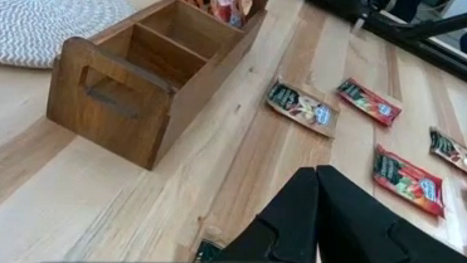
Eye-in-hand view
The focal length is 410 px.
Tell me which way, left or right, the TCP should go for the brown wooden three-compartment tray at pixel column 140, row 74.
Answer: left
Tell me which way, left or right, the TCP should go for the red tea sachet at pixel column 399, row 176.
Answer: right
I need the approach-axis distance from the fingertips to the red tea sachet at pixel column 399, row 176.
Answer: roughly 24.9 centimeters
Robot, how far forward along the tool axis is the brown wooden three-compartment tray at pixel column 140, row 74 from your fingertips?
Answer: roughly 13.6 centimeters
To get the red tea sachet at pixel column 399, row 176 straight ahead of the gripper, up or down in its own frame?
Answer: down
